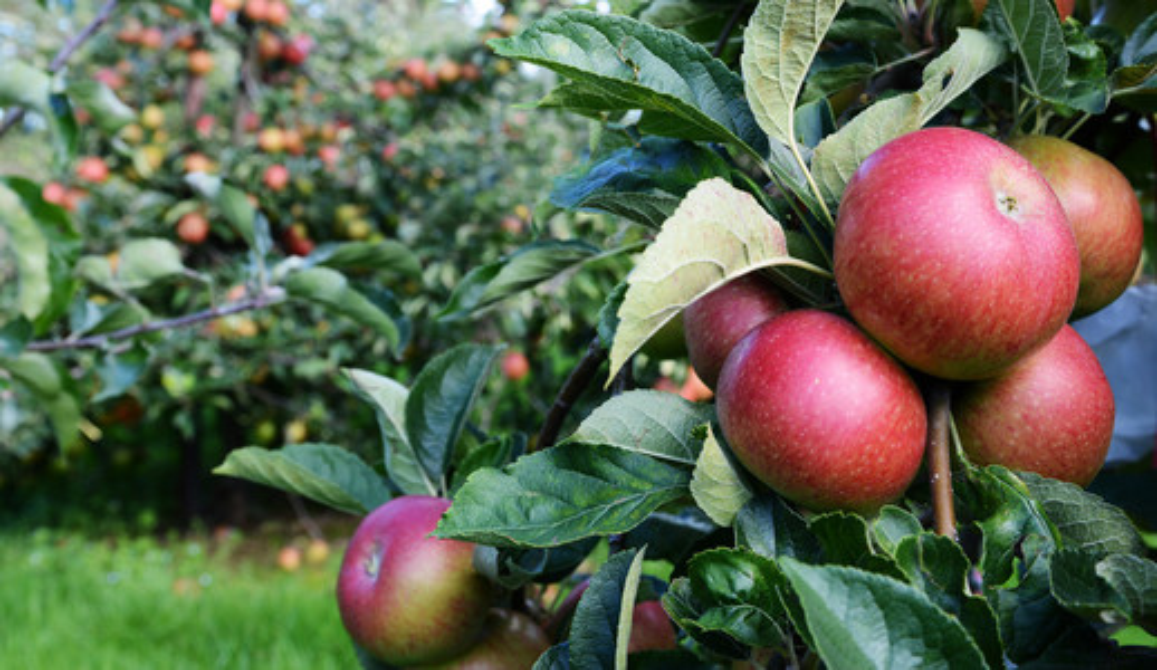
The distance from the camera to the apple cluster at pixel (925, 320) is 41 cm.
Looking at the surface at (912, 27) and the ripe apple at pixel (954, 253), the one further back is the surface at (912, 27).
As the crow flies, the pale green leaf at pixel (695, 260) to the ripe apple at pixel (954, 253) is 7 cm.
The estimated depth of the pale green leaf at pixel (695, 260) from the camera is 41 cm.
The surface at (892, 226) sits 41 cm from the camera.
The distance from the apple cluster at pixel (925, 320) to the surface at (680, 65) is 12 cm.
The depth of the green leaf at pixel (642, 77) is 45 cm.
